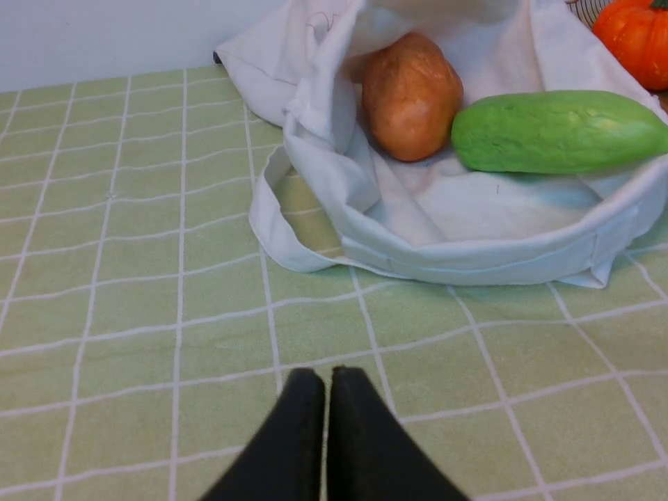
Prompt: Which object, the spot at (27, 104) or the spot at (332, 250), has more distance to the camera? Reply in plain English.
Response: Of the spot at (27, 104) and the spot at (332, 250), the one farther from the camera is the spot at (27, 104).

Prompt: Let me know the depth of the spot at (261, 126). Reply in plain English.
Response: The distance between the lens and the spot at (261, 126) is 452 mm.

Prompt: The spot at (147, 416) vs the spot at (248, 191): is the first one farther from the camera? Answer yes or no.
Response: no

Prompt: Depth of the spot at (525, 227) from the viewer? Reply in plain English.
Response: Along the camera's viewing axis, the spot at (525, 227) is 353 mm out.

